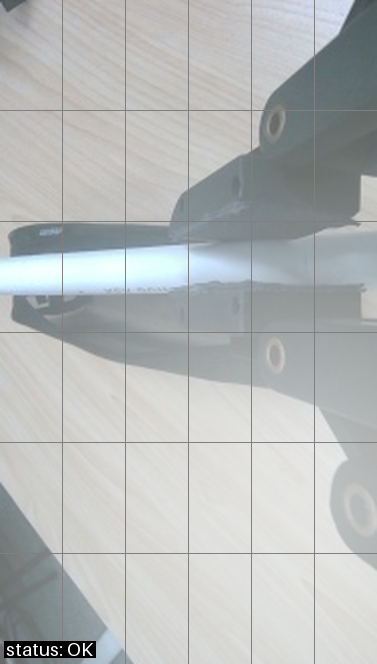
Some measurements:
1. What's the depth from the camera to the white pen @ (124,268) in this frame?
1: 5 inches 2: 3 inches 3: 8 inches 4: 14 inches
1
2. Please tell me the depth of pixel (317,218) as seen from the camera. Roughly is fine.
3 inches.
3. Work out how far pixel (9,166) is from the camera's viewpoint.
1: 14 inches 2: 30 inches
1
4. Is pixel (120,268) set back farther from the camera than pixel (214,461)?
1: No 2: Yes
1
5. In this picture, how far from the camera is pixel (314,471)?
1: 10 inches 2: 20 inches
1
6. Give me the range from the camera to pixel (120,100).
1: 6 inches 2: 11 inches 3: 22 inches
2
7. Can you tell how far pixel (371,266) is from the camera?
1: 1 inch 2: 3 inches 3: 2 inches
2
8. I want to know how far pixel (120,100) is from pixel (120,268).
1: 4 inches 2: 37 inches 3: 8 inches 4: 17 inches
3
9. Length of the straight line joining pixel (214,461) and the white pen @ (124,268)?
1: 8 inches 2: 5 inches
1
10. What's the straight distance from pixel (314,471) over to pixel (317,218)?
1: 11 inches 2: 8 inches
2
